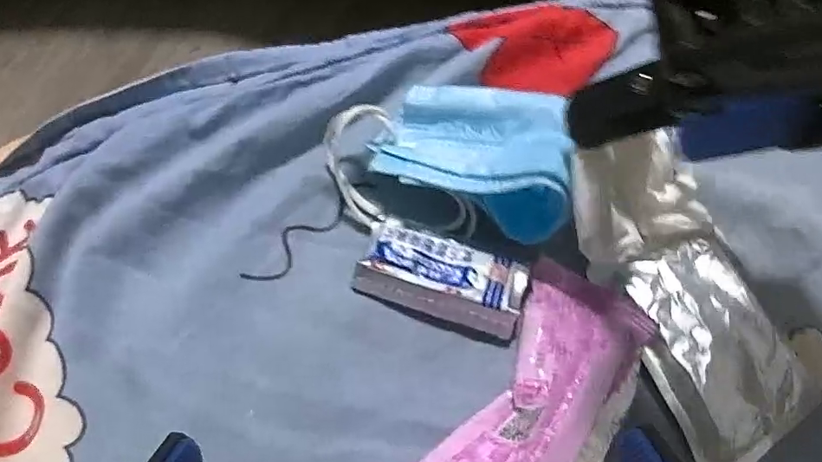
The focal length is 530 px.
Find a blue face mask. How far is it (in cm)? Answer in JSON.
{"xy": [472, 150], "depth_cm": 18.3}
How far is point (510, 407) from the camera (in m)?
0.163
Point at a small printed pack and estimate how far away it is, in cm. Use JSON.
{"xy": [442, 271], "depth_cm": 17.9}
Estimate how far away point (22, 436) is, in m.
0.146
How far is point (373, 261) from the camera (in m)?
0.180
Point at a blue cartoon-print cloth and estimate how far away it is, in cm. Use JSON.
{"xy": [203, 323], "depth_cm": 17.4}
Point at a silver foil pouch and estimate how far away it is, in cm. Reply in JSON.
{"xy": [723, 349], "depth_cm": 16.9}
